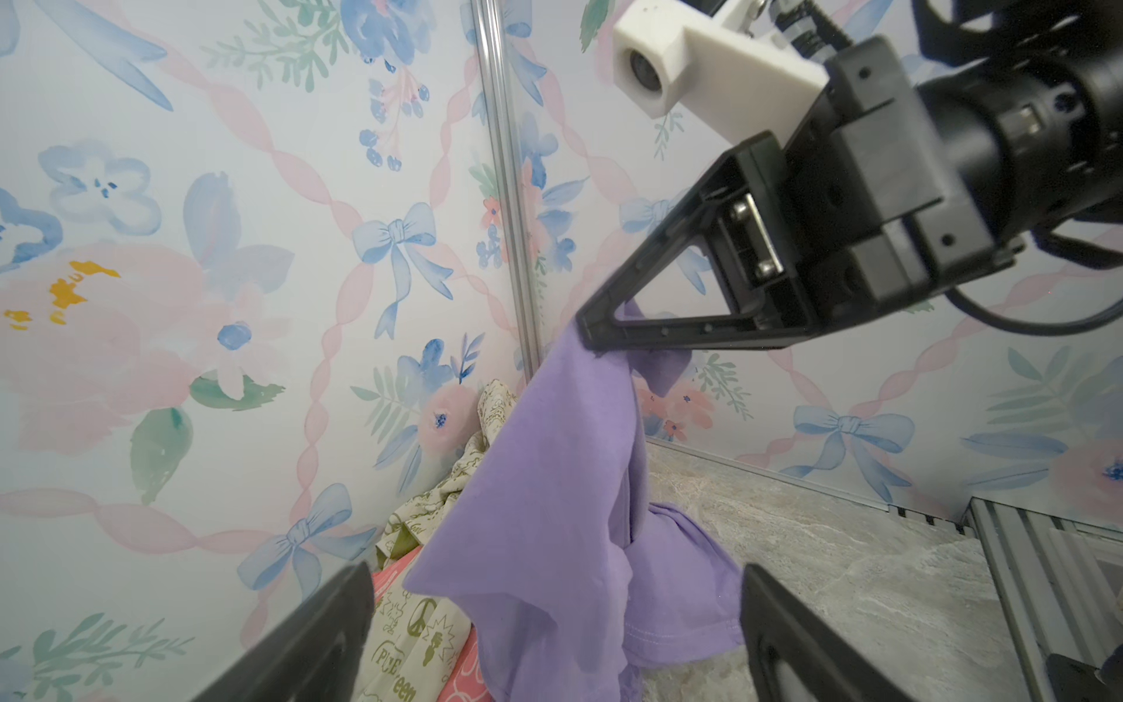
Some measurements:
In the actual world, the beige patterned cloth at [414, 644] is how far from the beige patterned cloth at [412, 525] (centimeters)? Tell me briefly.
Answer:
Looks like 18.6 cm.
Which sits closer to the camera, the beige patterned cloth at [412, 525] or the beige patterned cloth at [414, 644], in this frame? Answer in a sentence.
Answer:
The beige patterned cloth at [414, 644] is closer to the camera.
